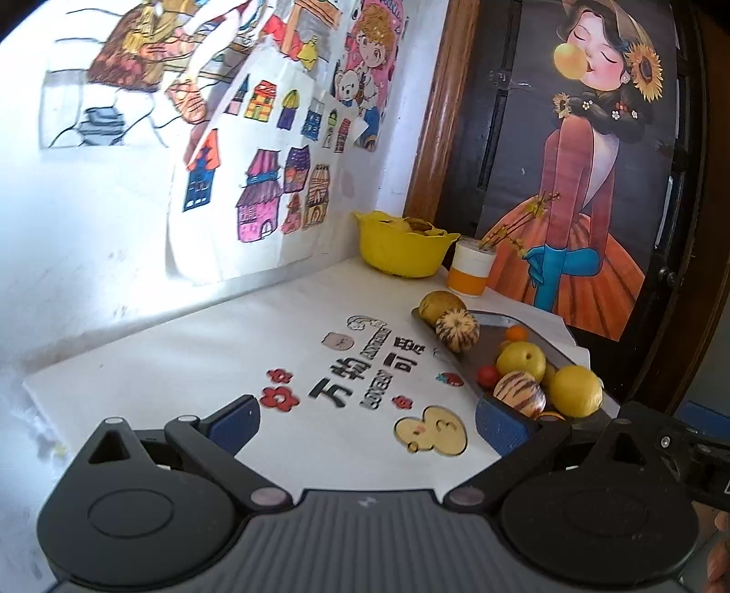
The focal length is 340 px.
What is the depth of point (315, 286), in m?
0.48
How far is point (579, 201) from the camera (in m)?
0.77
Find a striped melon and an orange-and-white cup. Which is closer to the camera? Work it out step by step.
Striped melon: pixel (518, 387), depth ~ 25.5 cm
Orange-and-white cup: pixel (470, 270), depth ~ 58.4 cm
Compare the depths: 25.5 < 58.4
Closer to the camera: striped melon
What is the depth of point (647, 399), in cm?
74.3
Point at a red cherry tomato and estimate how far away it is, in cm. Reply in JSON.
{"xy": [487, 375], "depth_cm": 31.9}
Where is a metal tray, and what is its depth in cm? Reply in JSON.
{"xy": [492, 324], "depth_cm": 48.6}
